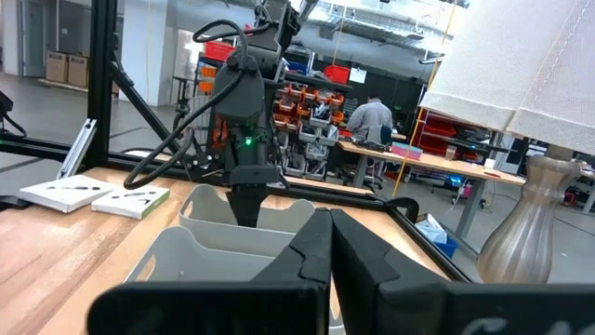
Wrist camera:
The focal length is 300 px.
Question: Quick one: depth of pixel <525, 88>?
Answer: About 7.5 inches.

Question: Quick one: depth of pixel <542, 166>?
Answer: About 10.9 inches.

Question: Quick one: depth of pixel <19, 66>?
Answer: About 171.0 inches.

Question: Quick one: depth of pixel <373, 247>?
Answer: About 2.9 inches.

